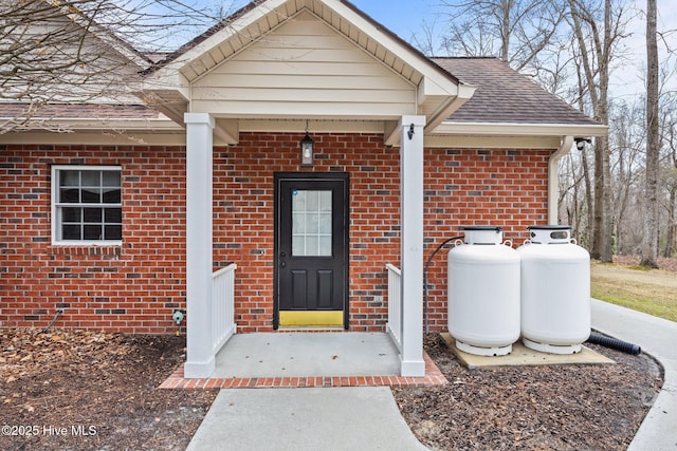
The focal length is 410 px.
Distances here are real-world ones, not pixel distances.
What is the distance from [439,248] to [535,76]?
12.8m

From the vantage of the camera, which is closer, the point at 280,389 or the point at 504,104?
the point at 280,389

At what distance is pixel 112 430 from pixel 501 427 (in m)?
2.93

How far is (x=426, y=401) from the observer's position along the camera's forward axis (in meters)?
3.51

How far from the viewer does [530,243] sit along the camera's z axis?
473 centimetres

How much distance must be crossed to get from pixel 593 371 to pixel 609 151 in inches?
535

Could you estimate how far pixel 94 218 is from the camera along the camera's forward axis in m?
5.45

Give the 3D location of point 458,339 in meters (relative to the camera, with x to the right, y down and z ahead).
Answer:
(1.35, 1.28, 4.58)

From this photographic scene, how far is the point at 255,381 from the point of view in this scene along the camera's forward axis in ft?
12.6

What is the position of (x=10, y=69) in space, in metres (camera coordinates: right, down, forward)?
(-2.98, -1.42, 3.69)

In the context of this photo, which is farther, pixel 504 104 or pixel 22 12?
pixel 504 104

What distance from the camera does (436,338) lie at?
5.24 m

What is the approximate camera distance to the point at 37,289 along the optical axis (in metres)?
5.34

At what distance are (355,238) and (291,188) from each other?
3.56 feet

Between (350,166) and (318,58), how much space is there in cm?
174

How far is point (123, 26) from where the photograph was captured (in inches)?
138

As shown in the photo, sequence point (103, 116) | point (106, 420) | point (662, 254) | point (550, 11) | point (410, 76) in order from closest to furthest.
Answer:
point (106, 420) → point (410, 76) → point (103, 116) → point (550, 11) → point (662, 254)

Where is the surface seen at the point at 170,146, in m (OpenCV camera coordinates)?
(-2.20, -1.04, 5.34)

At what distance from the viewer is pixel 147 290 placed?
5.38 m

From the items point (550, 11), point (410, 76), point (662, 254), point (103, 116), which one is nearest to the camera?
point (410, 76)

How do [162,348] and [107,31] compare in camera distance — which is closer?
[107,31]

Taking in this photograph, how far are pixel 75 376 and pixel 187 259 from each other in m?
1.64

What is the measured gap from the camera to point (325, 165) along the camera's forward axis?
539 centimetres
